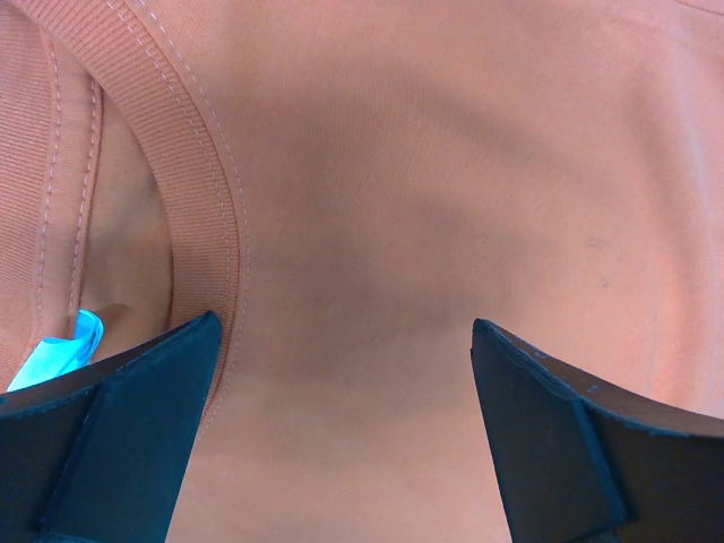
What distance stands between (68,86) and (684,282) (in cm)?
26.1

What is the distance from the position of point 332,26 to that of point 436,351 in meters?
0.125

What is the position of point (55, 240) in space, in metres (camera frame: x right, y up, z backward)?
(-0.089, 0.010, -0.128)

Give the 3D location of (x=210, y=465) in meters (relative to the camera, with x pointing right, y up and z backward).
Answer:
(-0.059, -0.076, -0.175)

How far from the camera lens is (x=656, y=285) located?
20.9 centimetres

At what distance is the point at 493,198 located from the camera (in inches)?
6.51

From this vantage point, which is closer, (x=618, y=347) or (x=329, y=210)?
(x=329, y=210)

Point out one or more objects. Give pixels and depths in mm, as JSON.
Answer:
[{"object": "small light-blue tag", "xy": [57, 351], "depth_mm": 121}]

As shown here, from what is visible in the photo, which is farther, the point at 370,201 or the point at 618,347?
the point at 618,347

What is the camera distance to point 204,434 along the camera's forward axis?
6.63 inches

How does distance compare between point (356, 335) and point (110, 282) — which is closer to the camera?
point (110, 282)

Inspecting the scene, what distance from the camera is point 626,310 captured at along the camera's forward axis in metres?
0.209

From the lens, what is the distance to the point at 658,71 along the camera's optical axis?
0.165 meters

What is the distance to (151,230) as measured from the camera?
135mm

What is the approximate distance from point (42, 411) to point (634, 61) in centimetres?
20.2

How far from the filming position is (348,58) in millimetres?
132

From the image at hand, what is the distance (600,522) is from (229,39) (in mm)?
139

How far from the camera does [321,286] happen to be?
0.521ft
